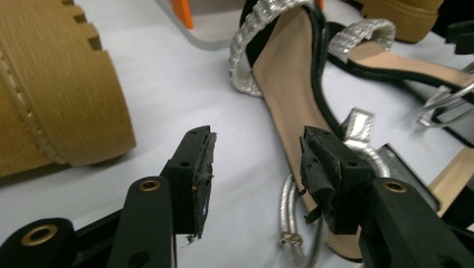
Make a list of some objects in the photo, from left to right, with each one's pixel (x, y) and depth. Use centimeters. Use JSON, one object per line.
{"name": "brown platform shoe", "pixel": [62, 101], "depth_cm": 11.2}
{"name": "brown platform shoe", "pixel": [413, 19], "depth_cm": 37.3}

